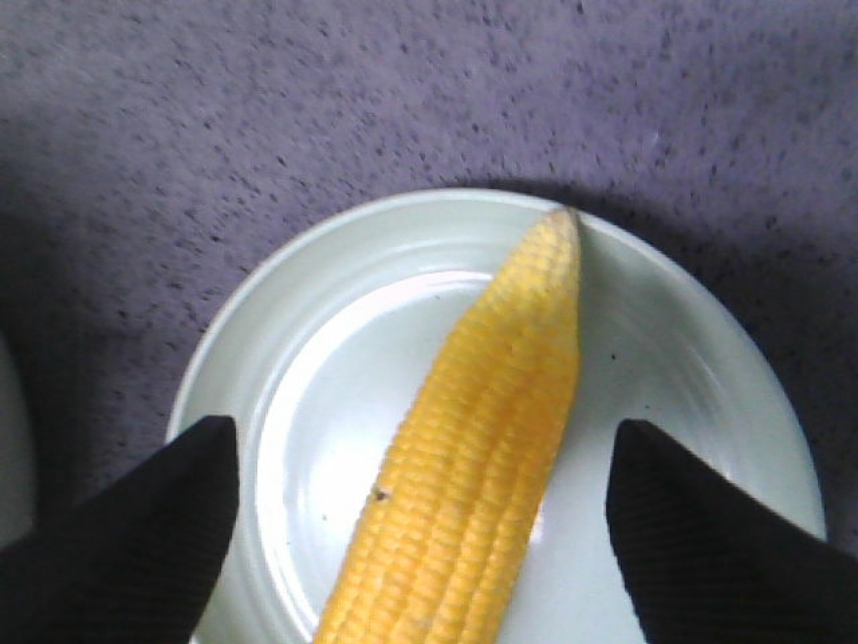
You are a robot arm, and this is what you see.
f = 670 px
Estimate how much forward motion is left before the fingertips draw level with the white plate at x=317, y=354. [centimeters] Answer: 10.7 centimeters
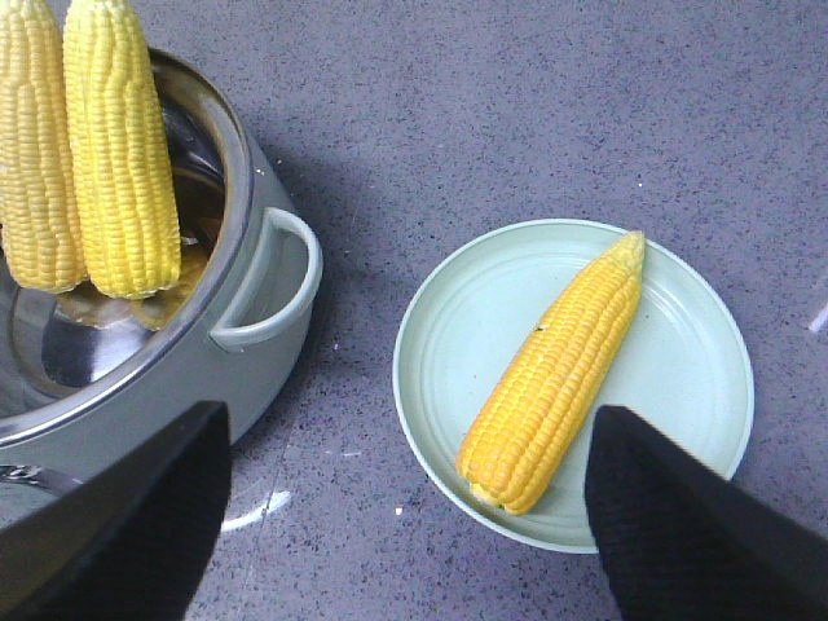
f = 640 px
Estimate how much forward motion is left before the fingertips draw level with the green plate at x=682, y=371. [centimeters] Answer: 22.6 centimeters
